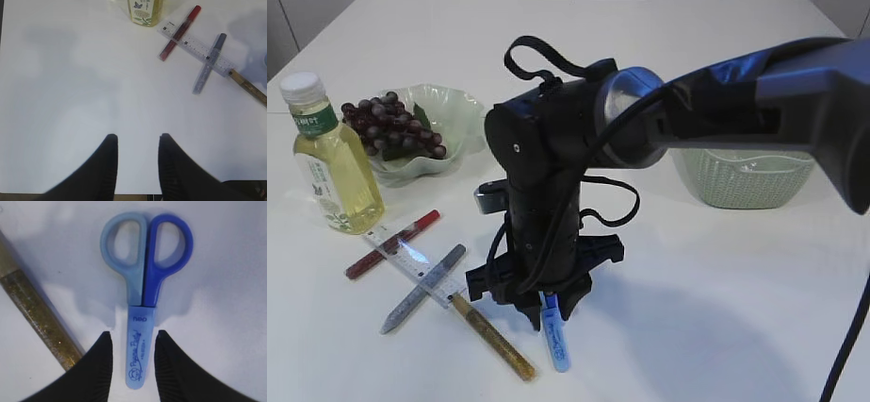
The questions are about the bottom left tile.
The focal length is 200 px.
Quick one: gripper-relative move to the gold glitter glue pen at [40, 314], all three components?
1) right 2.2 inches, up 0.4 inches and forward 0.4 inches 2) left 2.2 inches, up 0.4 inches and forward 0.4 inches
2
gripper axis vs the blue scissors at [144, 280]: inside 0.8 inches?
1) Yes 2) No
2
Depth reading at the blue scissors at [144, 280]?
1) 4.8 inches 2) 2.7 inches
1
